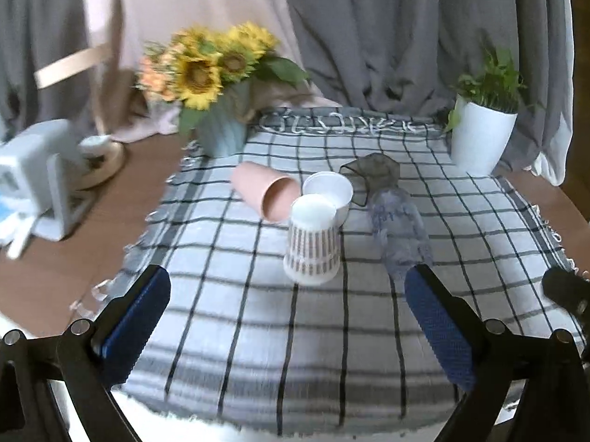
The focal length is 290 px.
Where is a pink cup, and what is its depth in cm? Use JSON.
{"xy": [266, 187], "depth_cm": 38.2}
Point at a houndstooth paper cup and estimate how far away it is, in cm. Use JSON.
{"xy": [312, 248], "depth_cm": 30.2}
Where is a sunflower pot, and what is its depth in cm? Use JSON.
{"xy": [221, 130], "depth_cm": 54.7}
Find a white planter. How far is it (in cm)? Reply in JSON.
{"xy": [483, 130], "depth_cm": 44.4}
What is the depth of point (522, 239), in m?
0.349
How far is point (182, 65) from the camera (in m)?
0.407
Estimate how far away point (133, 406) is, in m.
0.195
